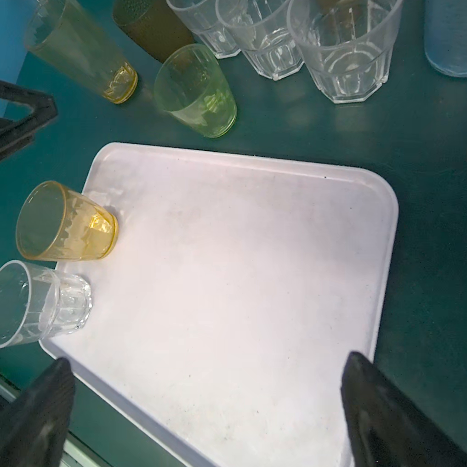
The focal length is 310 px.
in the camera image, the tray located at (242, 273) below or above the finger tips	above
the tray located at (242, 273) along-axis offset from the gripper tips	178 mm
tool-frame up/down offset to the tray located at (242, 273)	down 114 mm
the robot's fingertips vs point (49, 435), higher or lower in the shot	higher
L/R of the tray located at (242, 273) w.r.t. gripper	right
